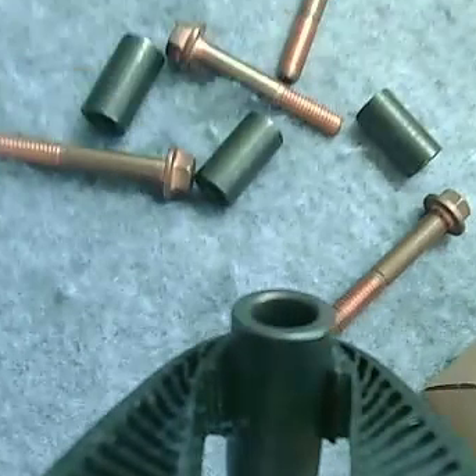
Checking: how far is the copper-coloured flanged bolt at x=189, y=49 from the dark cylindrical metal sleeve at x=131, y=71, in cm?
2.4 centimetres.
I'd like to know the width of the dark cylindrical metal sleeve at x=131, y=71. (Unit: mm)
17 millimetres.
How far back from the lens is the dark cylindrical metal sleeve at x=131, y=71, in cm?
23.3 centimetres.
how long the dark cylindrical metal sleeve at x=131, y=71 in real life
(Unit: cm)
3.8 centimetres.
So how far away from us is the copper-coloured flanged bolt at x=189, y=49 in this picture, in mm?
240 millimetres.
